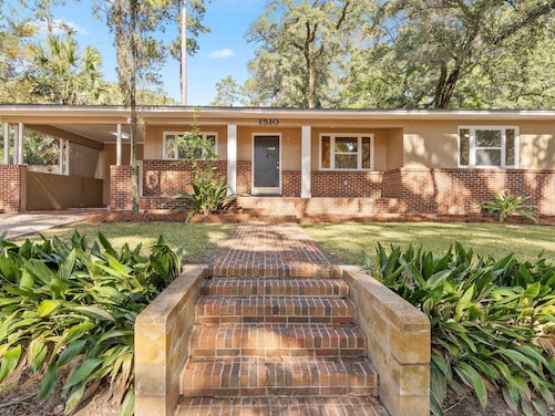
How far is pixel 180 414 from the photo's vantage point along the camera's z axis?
2390mm

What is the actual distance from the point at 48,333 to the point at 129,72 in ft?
25.0

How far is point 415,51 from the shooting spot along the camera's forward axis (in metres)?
12.3

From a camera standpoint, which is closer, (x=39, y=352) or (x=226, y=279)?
(x=39, y=352)

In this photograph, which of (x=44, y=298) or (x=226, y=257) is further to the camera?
(x=226, y=257)

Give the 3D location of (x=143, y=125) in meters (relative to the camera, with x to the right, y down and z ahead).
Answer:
(-3.51, -2.16, 9.65)

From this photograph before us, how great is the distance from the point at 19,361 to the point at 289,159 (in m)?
10.8

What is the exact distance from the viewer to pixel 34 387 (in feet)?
8.28

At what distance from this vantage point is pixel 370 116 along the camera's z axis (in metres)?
10.9

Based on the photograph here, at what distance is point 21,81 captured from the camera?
18.4 m

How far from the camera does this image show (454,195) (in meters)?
11.0

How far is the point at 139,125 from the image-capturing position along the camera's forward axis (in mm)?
9894

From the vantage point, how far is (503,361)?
2.61m

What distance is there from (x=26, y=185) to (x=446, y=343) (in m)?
11.9

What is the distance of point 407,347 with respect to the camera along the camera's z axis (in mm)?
2264

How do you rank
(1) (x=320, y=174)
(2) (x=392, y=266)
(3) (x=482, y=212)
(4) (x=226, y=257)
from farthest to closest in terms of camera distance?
(1) (x=320, y=174) > (3) (x=482, y=212) > (4) (x=226, y=257) > (2) (x=392, y=266)

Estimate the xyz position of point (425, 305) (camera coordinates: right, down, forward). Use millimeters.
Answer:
(1085, 716, 2713)

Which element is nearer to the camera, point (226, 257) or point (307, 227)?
point (226, 257)

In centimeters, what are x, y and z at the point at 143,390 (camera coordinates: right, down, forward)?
(-80, 109, 220)

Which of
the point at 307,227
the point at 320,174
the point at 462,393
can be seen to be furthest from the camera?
the point at 320,174

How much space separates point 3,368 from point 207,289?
159cm

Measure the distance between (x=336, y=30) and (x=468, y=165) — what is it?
13299 millimetres

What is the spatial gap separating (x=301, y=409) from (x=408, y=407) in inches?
26.4
